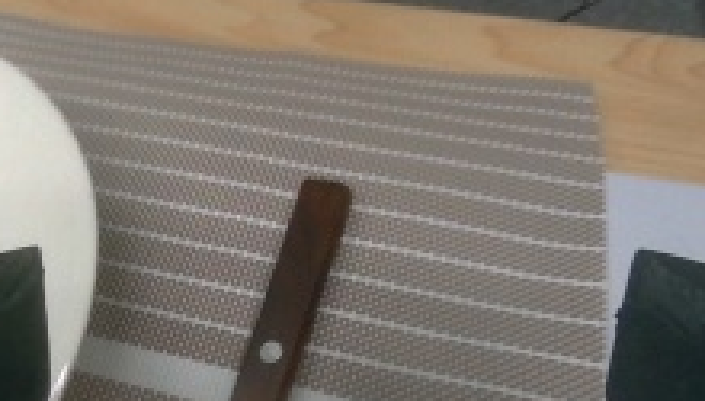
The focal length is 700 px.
Comparing the spot at (591,181) with the spot at (334,40), the nearer to the camera is the spot at (591,181).
The range from the camera to the spot at (110,238) is 0.213 m.
The photo places the spot at (94,171) at a depth of 0.231 m.
The camera is separated from the spot at (427,383) by 0.189 m.
For the spot at (152,344) versus the spot at (616,203), the deeper object is the spot at (616,203).
Taking depth into account, the spot at (427,383) and the spot at (94,171) are 0.130 m apart.
The actual distance between the spot at (334,40) and the spot at (152,344) is close to 0.164 m.
